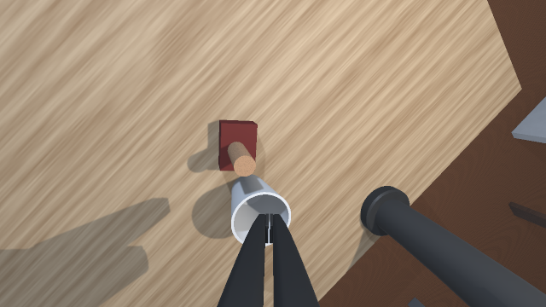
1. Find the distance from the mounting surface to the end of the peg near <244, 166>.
Approximately 6.4 cm.
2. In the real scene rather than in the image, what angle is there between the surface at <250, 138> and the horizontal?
Approximately 0 degrees.
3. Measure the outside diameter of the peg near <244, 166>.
Approximately 2.3 cm.
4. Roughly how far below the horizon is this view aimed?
Approximately 68 degrees.
